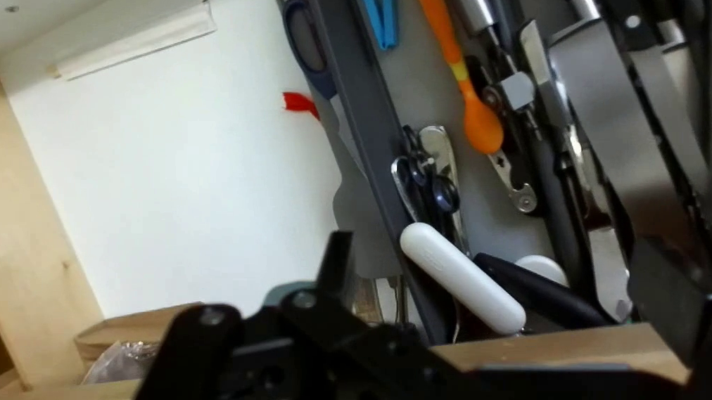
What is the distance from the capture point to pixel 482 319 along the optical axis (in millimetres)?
371

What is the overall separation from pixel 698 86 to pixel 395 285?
263mm

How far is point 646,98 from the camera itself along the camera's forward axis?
1.027 feet

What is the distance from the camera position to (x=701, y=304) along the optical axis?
0.390 ft

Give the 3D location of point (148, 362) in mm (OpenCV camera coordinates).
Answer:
(-196, 154, 506)

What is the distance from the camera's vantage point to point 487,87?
33.7 centimetres

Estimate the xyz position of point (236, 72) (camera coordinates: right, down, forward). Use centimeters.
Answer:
(-10.1, -10.9, 44.7)

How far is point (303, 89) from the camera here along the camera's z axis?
0.43m

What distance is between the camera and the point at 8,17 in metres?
0.45

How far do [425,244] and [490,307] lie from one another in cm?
6.6

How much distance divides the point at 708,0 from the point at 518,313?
0.23 metres

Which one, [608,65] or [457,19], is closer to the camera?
[608,65]

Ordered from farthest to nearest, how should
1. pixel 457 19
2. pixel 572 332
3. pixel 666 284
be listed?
pixel 457 19
pixel 572 332
pixel 666 284

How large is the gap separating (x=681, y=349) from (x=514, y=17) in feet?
0.83

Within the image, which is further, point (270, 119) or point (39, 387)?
point (39, 387)

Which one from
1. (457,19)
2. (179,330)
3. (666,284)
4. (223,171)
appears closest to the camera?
(179,330)

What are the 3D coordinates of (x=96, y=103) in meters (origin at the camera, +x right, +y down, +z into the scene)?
(-0.249, -0.093, 0.518)

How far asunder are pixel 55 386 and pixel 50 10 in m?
0.35

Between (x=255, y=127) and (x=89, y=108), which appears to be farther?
(x=89, y=108)

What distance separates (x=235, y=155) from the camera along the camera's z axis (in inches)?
18.58

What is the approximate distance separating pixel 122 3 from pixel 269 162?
19.0 cm

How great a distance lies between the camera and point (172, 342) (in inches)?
4.06

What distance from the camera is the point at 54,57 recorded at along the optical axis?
1.703 feet
